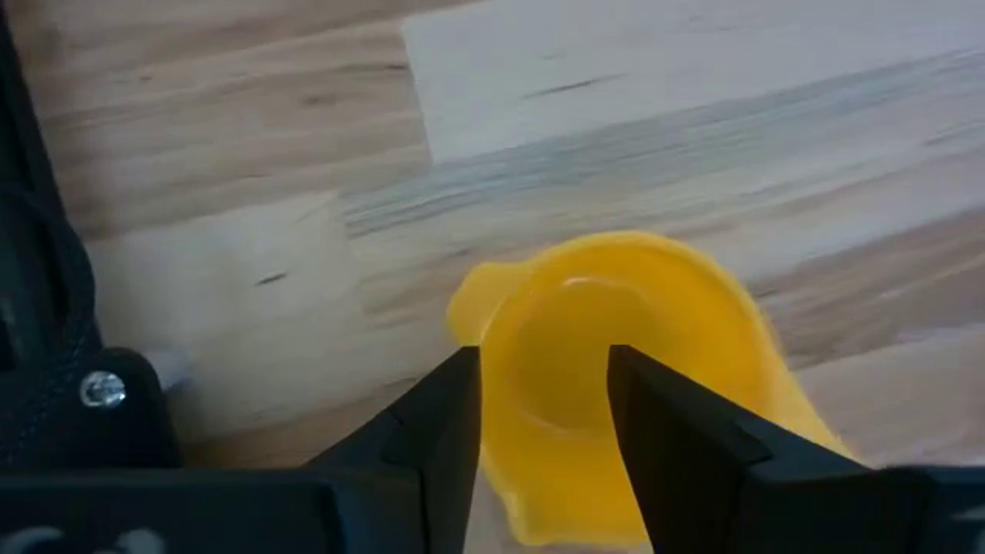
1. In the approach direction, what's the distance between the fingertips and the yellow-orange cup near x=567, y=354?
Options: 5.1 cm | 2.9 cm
2.9 cm
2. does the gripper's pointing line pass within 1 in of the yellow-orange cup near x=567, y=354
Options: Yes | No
Yes
